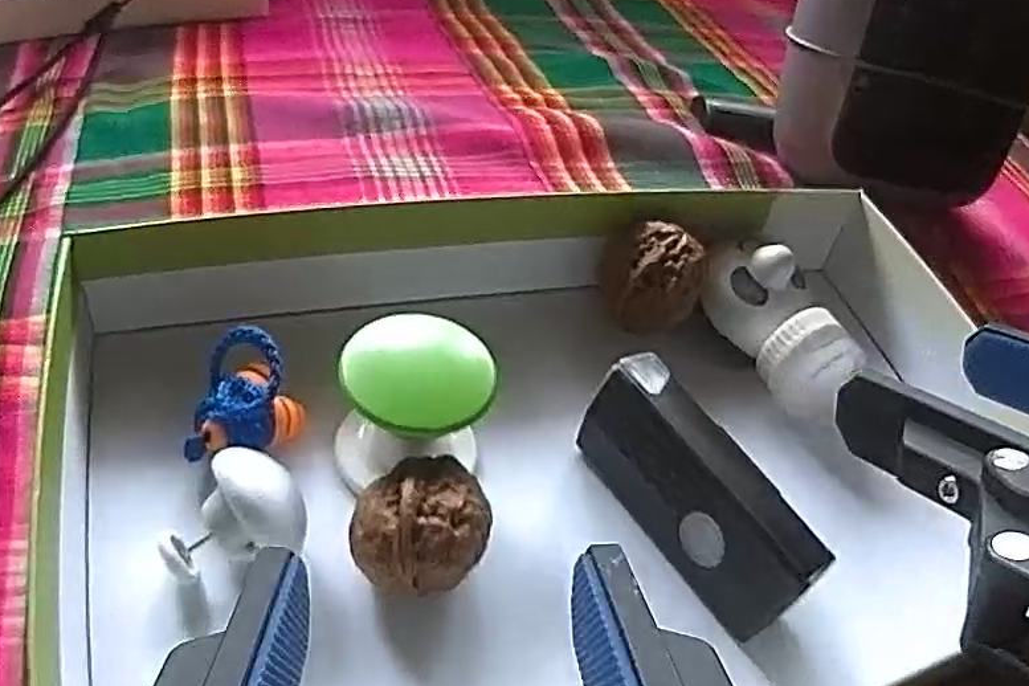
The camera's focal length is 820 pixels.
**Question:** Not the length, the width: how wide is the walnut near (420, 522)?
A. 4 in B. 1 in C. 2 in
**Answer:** B. 1 in

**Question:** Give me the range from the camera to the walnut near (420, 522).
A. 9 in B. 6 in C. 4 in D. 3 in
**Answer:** B. 6 in

